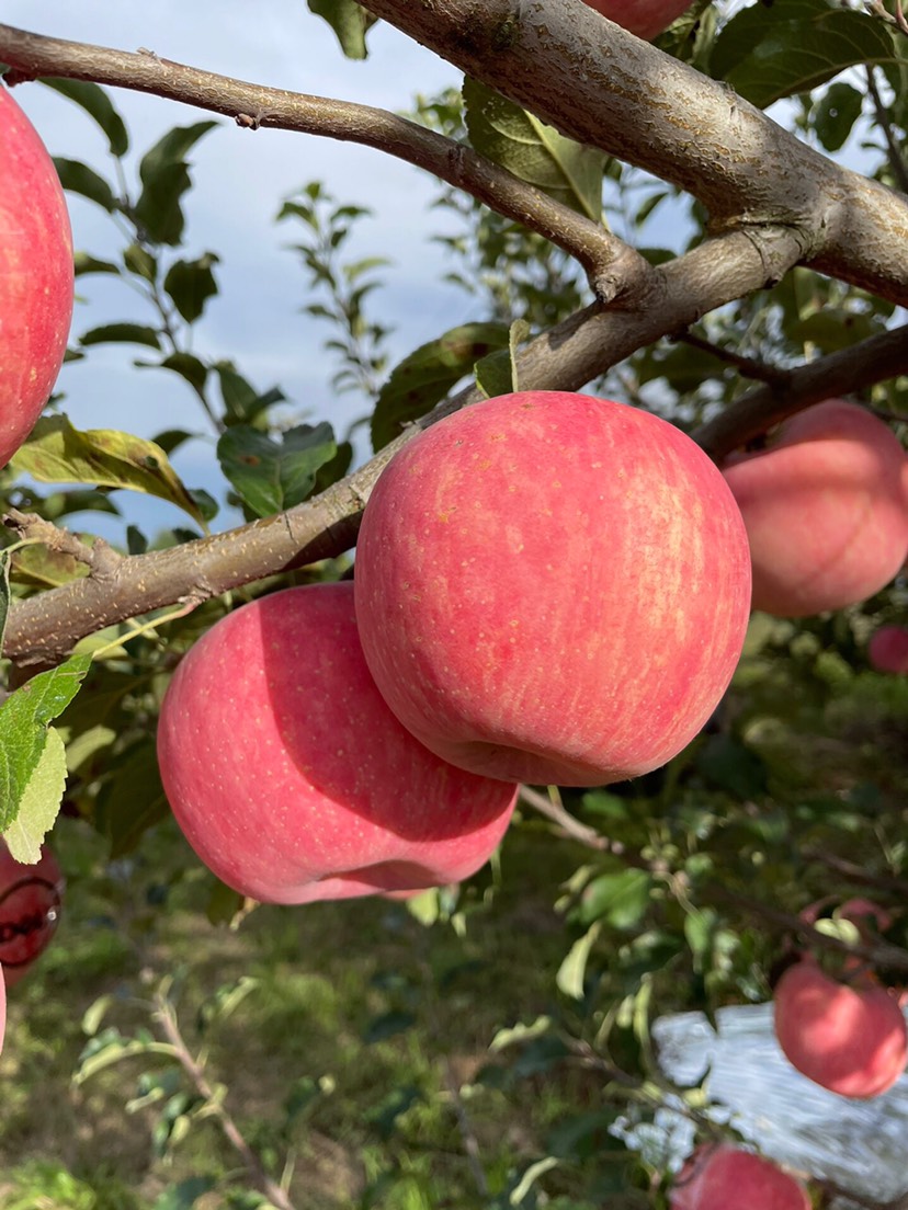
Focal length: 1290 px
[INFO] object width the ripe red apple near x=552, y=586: 3.2 inches
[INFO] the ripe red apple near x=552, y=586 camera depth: 10.2 inches
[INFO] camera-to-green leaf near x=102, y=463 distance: 13.8 inches
